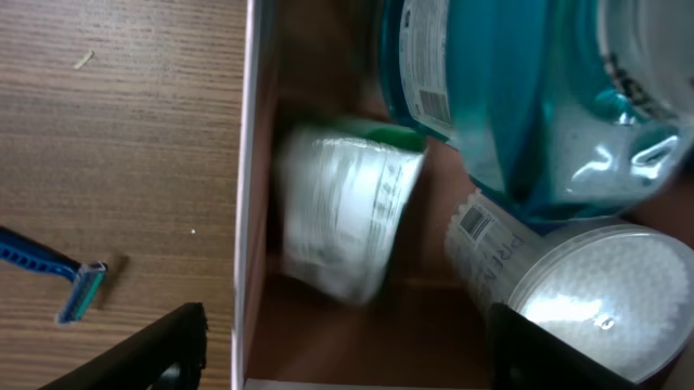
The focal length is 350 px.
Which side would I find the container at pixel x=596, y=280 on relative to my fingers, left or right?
Right.
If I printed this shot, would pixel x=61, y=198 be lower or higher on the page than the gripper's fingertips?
Higher.
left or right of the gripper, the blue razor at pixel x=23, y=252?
Left.
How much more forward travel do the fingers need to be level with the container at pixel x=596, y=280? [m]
0.035 m.
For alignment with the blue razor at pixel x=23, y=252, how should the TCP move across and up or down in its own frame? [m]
0.172 m to the left, 0.037 m down.
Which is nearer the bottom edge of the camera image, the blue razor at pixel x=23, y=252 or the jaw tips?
The jaw tips.
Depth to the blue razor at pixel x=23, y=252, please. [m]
0.186 m.
